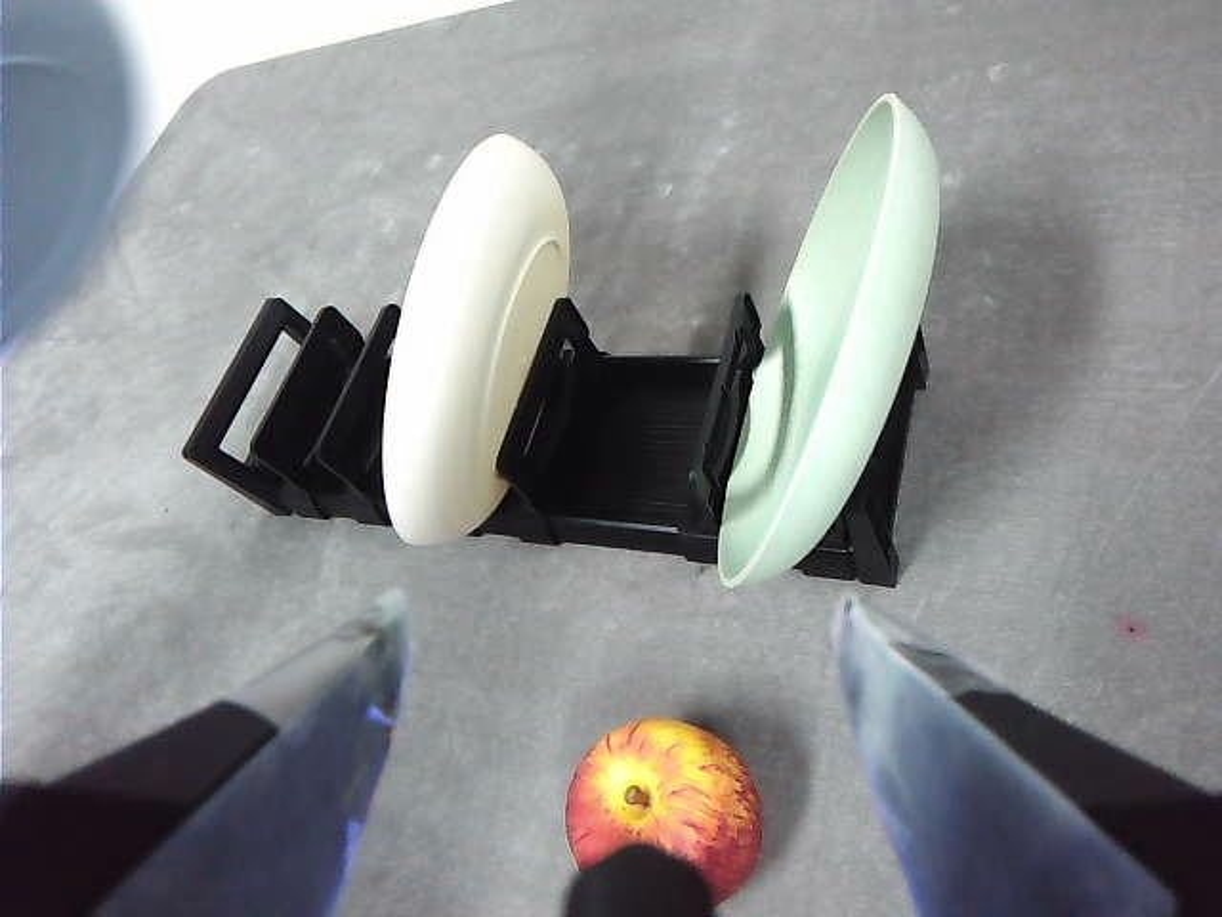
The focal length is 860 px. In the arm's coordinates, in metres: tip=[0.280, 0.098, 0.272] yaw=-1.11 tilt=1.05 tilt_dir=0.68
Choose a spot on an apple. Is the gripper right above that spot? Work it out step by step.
Apple: pixel (663, 795)
Spot straight below the gripper: (858, 906)
Offset right in the image ~ -0.057 m
Offset up in the image ~ 0.029 m
Image right, in the arm's axes = (cos(yaw), sin(yaw)) = (cos(-1.11), sin(-1.11)) = (0.445, -0.896)
Image up, in the arm's axes = (-sin(yaw), cos(yaw)) = (0.896, 0.445)
Move = offset right * image right + offset up * image up = -0.057 * (0.445, -0.896) + 0.029 * (0.896, 0.445) = (0.001, 0.064) m
Goal = tip + move = (0.280, 0.098) + (0.001, 0.064) = (0.281, 0.162) m
Length of the move = sqrt(0.001**2 + 0.064**2) = 0.064 m
Lined up (within 0.02 m)? 0.064 >= 0.02, so no
